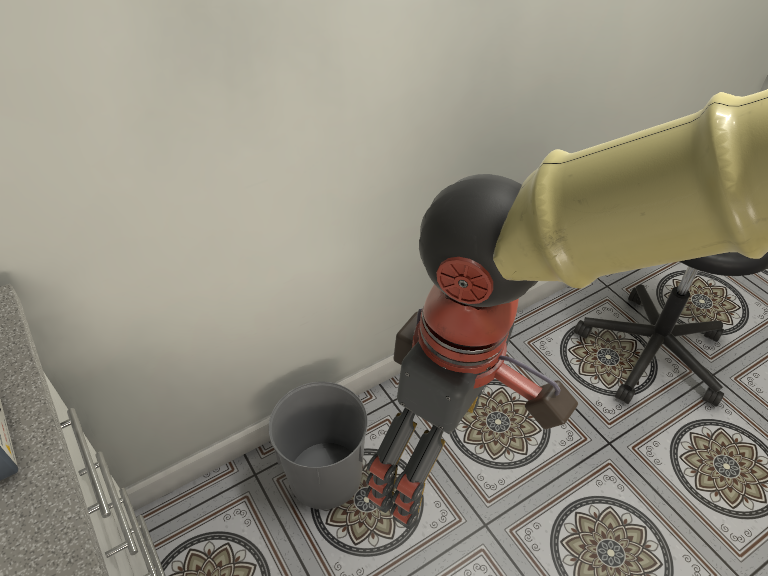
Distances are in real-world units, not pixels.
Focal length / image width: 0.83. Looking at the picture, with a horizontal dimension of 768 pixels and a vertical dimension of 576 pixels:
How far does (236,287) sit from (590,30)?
100.0 cm

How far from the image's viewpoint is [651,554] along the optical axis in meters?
1.605

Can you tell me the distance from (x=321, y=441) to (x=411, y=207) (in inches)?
28.45

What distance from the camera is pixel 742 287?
7.335 ft

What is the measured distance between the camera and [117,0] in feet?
2.973

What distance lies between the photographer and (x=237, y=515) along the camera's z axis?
5.489 ft

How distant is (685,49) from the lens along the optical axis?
1.744 m

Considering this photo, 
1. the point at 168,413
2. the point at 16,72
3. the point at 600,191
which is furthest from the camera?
the point at 168,413

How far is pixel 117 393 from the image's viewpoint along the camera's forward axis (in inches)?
54.93

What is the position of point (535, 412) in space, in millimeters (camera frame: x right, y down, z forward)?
(107, 88, 454)

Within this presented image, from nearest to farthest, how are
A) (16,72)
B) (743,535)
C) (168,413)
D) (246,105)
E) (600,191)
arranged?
(600,191)
(16,72)
(246,105)
(168,413)
(743,535)

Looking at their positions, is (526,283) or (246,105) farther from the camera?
(246,105)

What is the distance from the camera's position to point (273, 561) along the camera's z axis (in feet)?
5.225

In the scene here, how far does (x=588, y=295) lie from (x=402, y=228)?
935mm

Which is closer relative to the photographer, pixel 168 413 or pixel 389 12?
pixel 389 12

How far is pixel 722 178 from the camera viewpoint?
0.905 feet

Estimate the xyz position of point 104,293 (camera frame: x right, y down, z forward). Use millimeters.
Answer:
(-527, 10, 1210)

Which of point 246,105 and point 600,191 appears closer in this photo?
point 600,191

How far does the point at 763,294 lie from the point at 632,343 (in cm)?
55.3

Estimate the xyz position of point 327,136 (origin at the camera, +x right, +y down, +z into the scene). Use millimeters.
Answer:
(-111, -298, 1263)

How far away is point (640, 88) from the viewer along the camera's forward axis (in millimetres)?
1744

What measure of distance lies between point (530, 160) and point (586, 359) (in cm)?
70.3

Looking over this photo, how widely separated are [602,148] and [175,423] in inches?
56.79
